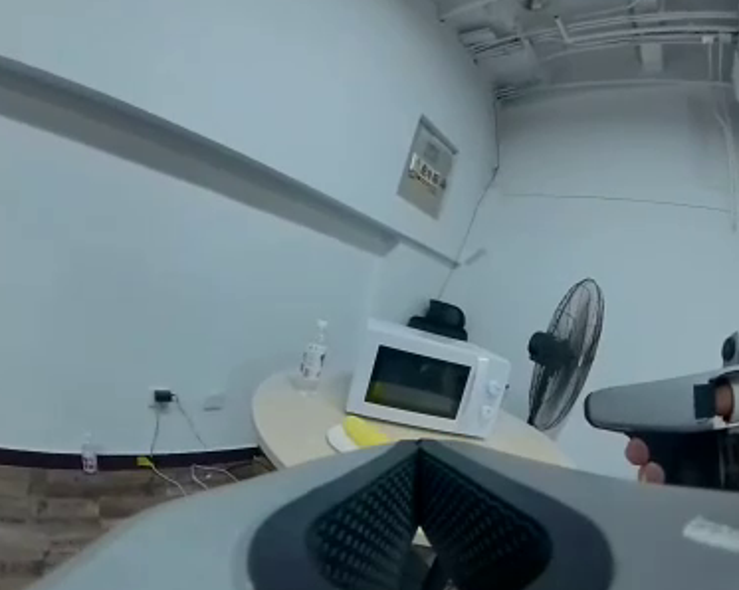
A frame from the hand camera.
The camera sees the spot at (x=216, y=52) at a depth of 93.3 cm.
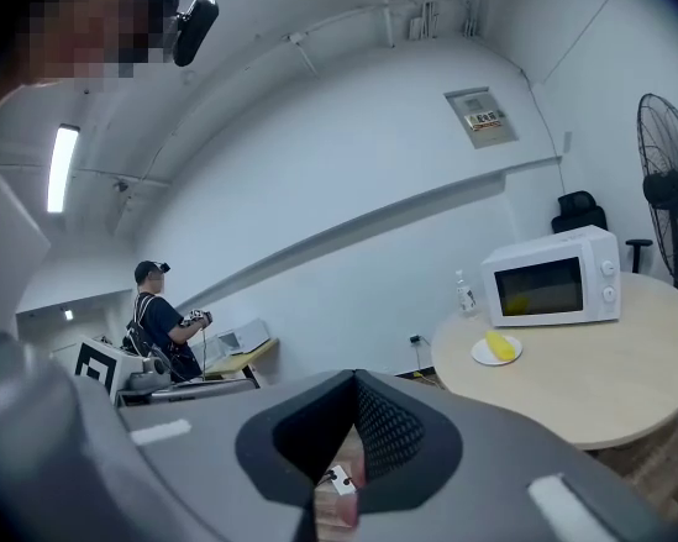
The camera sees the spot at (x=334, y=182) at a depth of 136.9 cm.
